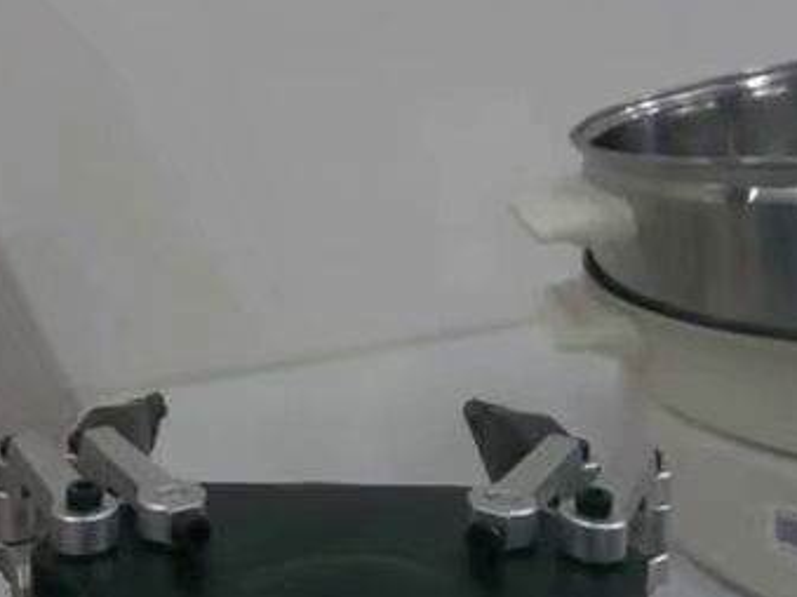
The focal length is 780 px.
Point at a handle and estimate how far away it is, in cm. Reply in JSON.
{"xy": [574, 215], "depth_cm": 37.6}
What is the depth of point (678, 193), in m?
0.33
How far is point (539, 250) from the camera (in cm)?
71.9
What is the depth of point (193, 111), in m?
0.71
